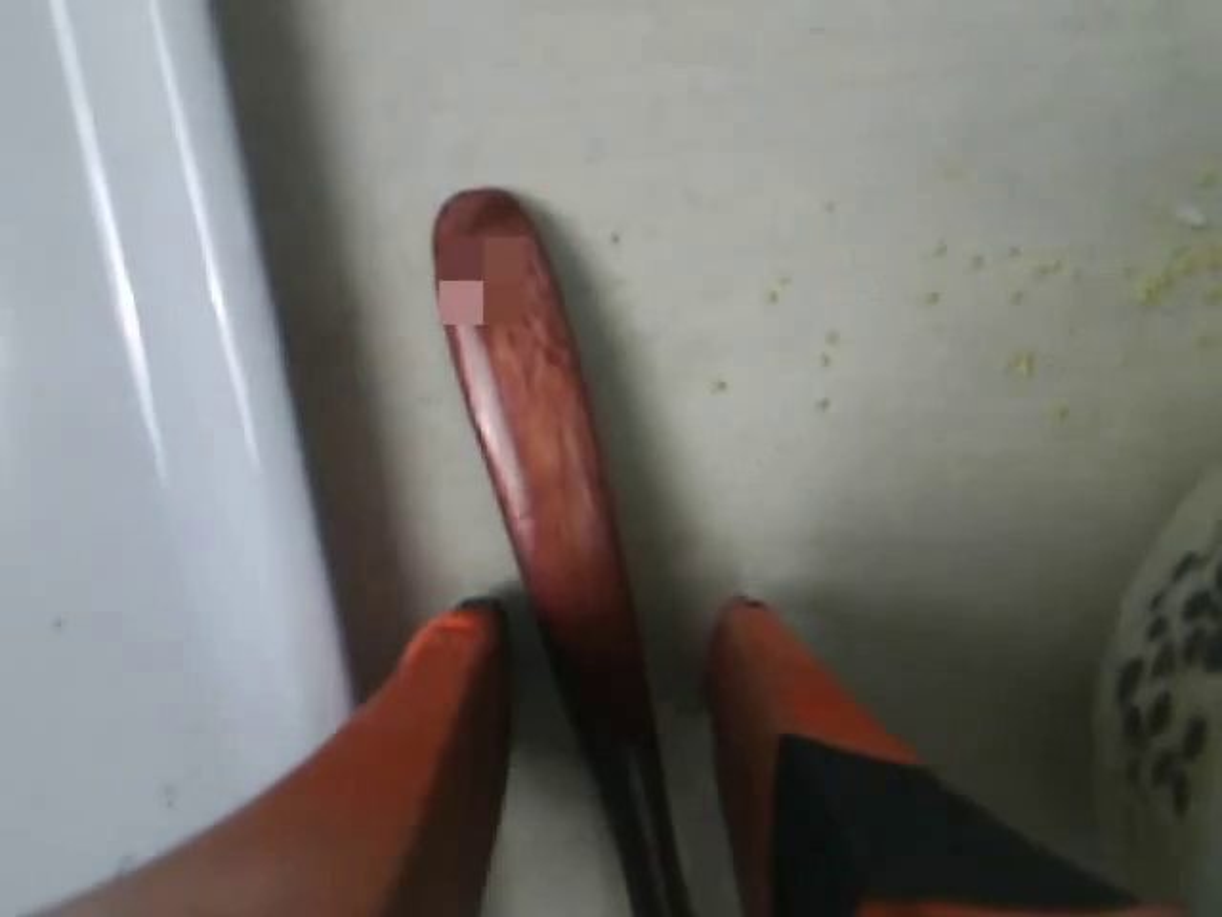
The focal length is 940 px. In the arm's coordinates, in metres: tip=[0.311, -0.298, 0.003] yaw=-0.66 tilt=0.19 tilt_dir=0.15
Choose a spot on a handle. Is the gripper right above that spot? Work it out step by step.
Handle: pixel (526, 383)
Going straight down, the gripper lands at: (621, 666)
Error right in the image ≈ -0.012 m
Error up in the image ≈ 0.037 m
Image right, in the arm's axes = (cos(yaw), sin(yaw)) = (cos(-0.66), sin(-0.66)) = (0.790, -0.613)
Image up, in the arm's axes = (-sin(yaw), cos(yaw)) = (0.613, 0.790)
Move = error right * image right + error up * image up = -0.012 * (0.790, -0.613) + 0.037 * (0.613, 0.790) = (0.013, 0.037) m
Target = tip + move = (0.311, -0.298) + (0.013, 0.037) = (0.324, -0.261) m
Length of the move = sqrt(0.013^2 + 0.037^2) = 0.039 m
Lined up (within 0.02 m)? 0.039 >= 0.02, so no
